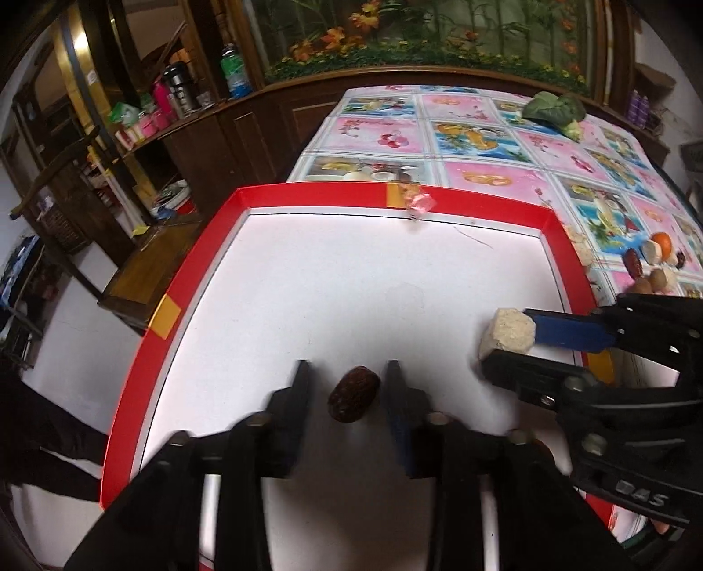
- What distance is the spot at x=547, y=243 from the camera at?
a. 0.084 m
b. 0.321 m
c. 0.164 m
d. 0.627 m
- c
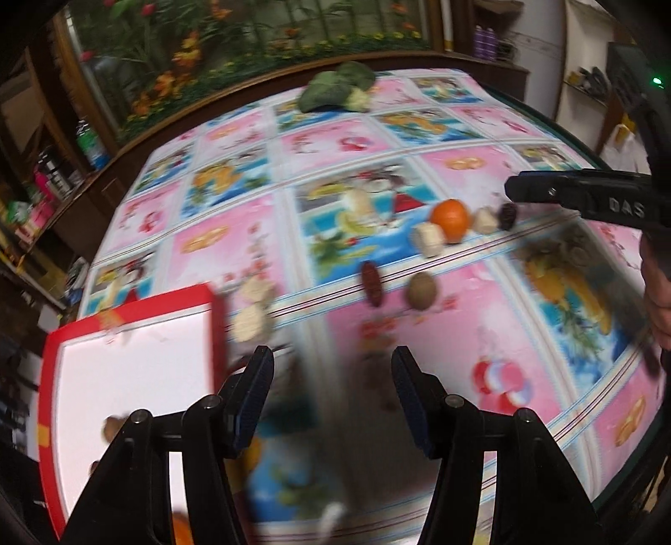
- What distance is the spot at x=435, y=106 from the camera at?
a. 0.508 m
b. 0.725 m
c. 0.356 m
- c
